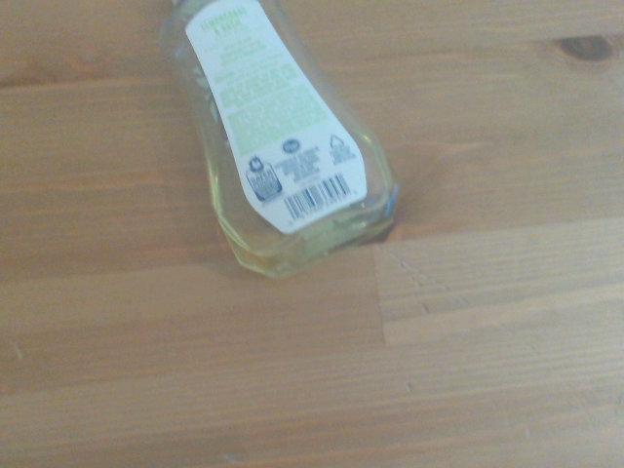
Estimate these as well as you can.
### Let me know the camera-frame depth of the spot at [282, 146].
roughly 23.2 centimeters

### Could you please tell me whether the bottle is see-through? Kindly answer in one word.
Yes

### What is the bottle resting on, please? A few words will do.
On a wooden surface

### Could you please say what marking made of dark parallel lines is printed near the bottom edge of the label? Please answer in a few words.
A black barcode

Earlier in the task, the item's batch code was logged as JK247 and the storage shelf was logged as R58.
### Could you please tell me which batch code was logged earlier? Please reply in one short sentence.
The batch code logged earlier was JK247.

